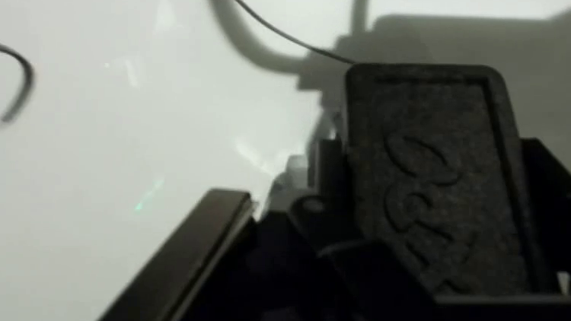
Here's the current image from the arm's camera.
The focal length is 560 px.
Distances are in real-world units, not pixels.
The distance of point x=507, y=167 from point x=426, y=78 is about 0.04 m.
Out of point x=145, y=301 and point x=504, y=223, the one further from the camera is point x=504, y=223.
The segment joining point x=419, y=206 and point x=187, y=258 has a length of 0.06 m.
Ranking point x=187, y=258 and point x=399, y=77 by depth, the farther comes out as point x=399, y=77.
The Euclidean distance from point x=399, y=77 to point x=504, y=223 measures 0.05 m.
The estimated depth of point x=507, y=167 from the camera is 0.14 m.
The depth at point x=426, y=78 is 0.16 m.
